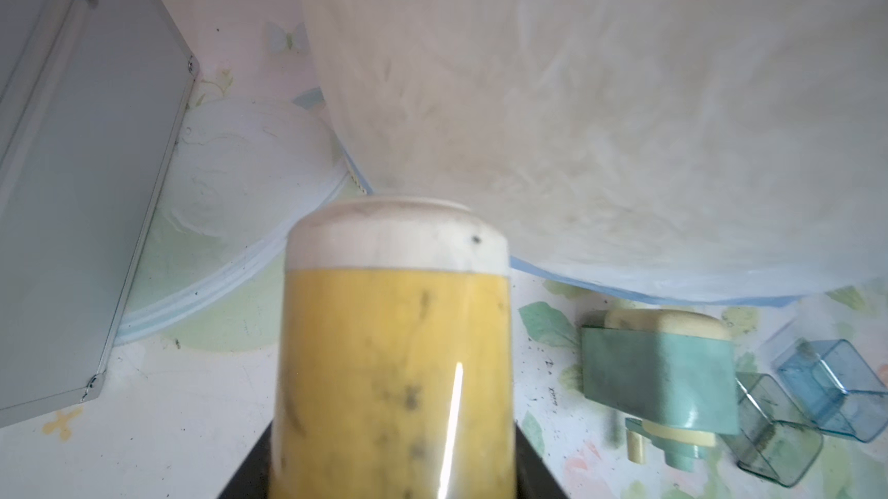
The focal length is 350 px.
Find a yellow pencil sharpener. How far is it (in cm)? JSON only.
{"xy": [392, 379], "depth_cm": 5.9}
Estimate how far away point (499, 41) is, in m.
0.08
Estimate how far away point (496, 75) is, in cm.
8.4
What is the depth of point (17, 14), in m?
0.15
